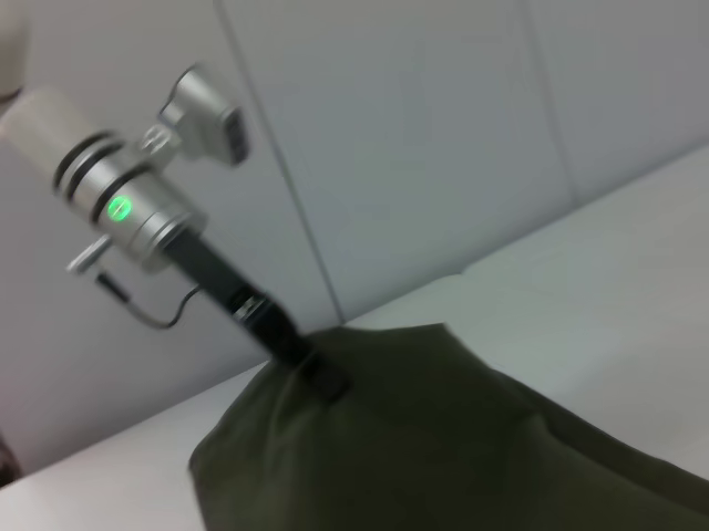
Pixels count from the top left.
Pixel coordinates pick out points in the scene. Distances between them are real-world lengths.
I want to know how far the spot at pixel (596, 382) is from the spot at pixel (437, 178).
around 42.9 cm
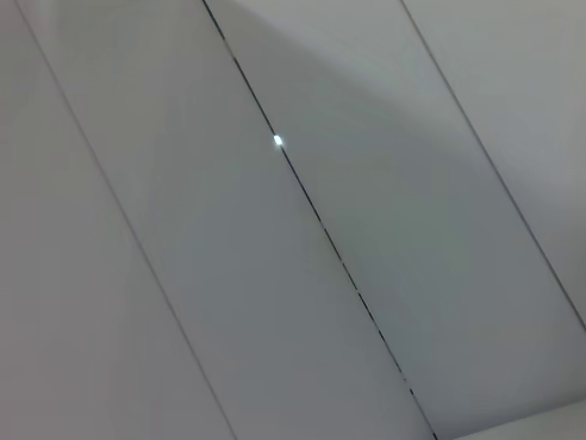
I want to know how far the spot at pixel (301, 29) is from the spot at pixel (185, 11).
around 25.4 cm
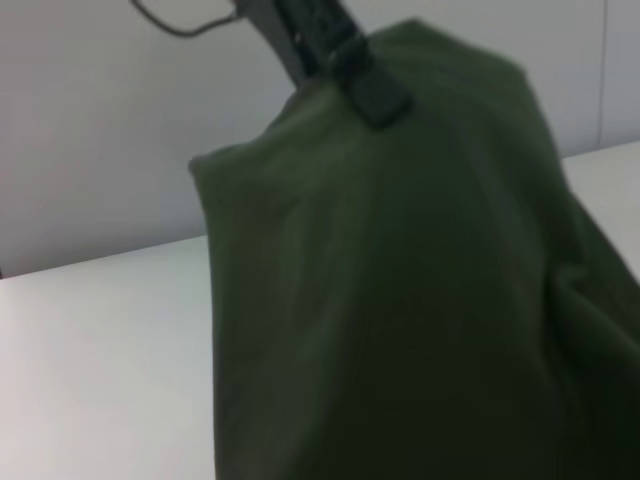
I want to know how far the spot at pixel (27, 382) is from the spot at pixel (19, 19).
around 37.3 cm
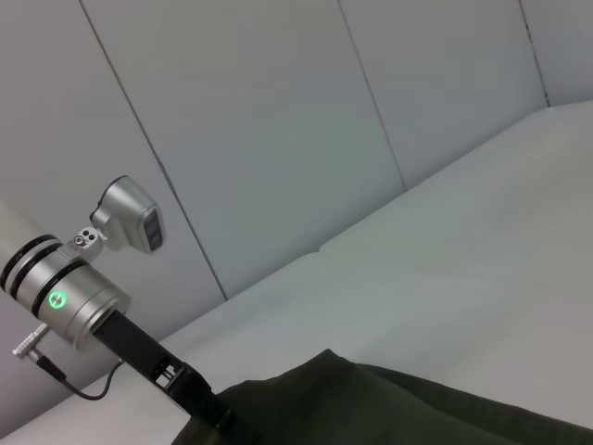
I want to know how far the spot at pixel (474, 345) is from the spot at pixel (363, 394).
around 10.4 cm
